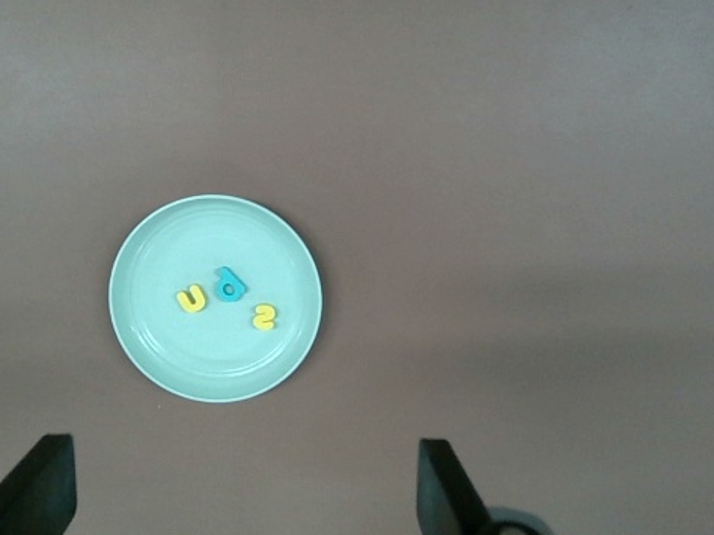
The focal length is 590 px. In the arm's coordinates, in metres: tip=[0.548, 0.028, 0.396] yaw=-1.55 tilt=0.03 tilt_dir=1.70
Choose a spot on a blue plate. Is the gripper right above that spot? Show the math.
Blue plate: pixel (214, 353)
Spot straight below the gripper: (288, 253)
Gap right in the picture ~ -0.074 m
Gap up in the picture ~ -0.099 m
Picture right, in the arm's axes = (cos(yaw), sin(yaw)) = (cos(-1.55), sin(-1.55)) = (0.021, -1.000)
Picture up, in the arm's axes = (-sin(yaw), cos(yaw)) = (1.000, 0.021)
Move = gap right * picture right + gap up * picture up = -0.074 * (0.021, -1.000) + (-0.099) * (1.000, 0.021) = (-0.101, 0.072) m
New position = tip + move = (0.548, 0.028) + (-0.101, 0.072) = (0.447, 0.100) m
Distance to move = sqrt((-0.101)**2 + 0.072**2) = 0.124 m
Lined up (within 0.02 m)? 0.124 >= 0.02, so no
